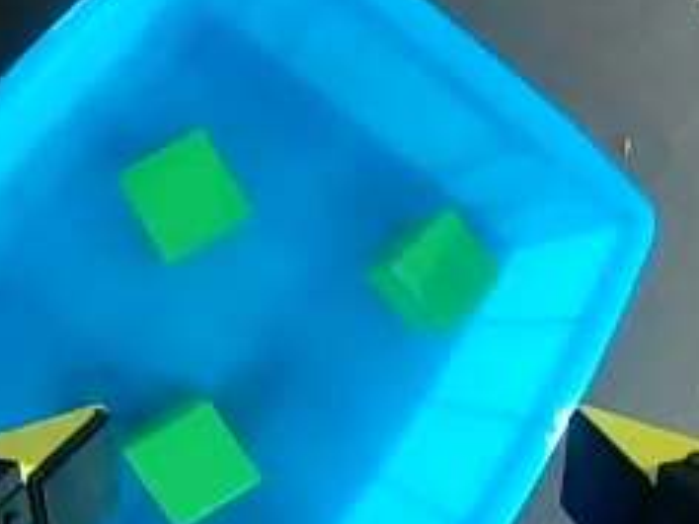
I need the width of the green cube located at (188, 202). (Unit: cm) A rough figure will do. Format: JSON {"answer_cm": 3}
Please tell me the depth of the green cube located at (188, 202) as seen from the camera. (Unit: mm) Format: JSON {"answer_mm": 173}
